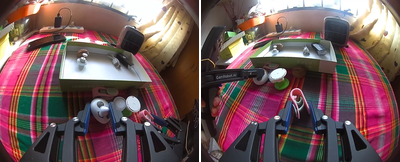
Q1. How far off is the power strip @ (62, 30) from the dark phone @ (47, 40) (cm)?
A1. approximately 14.6 cm

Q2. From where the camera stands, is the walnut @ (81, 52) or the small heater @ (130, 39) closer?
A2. the walnut

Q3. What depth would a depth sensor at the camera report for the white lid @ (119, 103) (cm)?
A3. approximately 13.7 cm

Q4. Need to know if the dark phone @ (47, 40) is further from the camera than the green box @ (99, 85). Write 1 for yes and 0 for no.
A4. 1

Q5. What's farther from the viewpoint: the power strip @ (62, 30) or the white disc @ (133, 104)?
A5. the power strip

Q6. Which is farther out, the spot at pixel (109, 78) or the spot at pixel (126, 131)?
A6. the spot at pixel (109, 78)

